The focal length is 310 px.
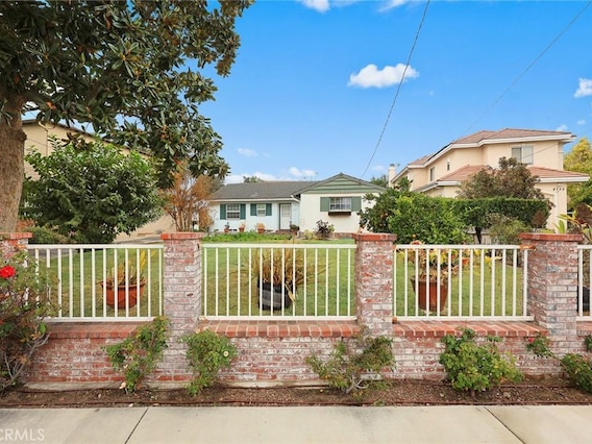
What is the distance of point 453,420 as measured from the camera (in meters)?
2.63

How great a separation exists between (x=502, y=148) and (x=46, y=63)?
70.7 ft

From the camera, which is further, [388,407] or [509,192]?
[509,192]

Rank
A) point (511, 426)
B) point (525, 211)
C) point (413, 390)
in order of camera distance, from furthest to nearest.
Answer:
point (525, 211), point (413, 390), point (511, 426)

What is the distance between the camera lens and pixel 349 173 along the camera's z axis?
20.6 meters

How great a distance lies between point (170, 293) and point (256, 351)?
3.43ft

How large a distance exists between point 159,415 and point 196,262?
1359mm

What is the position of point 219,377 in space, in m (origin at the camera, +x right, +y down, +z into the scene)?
(-0.77, 1.57, 3.08)

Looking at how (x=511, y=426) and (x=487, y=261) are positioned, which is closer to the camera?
(x=511, y=426)

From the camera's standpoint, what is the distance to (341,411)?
2.73 m

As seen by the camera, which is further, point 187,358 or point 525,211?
point 525,211

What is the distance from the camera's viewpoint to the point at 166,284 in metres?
3.04

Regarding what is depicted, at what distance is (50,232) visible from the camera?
9.99m

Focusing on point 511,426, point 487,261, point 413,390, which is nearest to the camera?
point 511,426

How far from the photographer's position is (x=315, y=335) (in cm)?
311

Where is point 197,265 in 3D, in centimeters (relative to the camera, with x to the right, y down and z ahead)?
(-103, 45, 319)

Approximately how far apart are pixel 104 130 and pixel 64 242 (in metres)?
9.45

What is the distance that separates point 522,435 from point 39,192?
1103cm

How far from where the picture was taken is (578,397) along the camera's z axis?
9.79 ft

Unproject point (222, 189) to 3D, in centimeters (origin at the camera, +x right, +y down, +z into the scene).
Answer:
(-613, -271, 2543)

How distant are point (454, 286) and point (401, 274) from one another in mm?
1134

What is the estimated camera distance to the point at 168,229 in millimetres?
21024

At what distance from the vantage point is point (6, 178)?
336 centimetres
